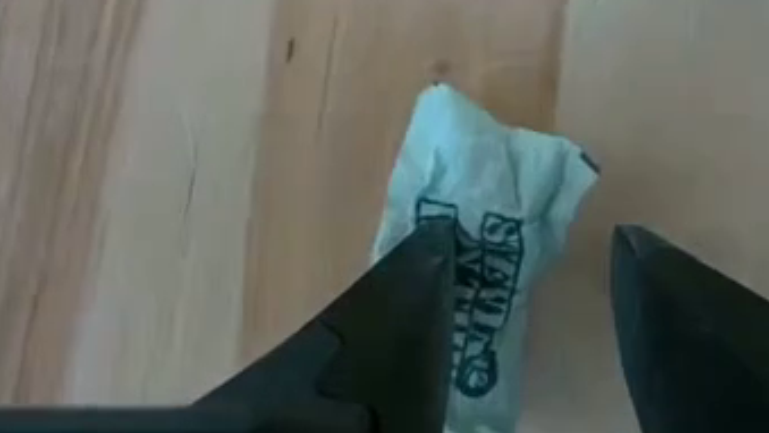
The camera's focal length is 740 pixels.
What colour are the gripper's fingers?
Black

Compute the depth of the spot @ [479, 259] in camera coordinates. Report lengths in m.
~0.101 metres

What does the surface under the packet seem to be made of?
Wood

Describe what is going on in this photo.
A small, pale, crumpled packet with dark printing lies on a wooden surface. Two dark gripper fingers reach in from the bottom of the view, and the left one covers part of the packet. The picture is a little blurry.

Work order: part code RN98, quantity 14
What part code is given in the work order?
The part code is RN98.

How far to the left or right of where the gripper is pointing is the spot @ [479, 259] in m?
0.008 metres to the left

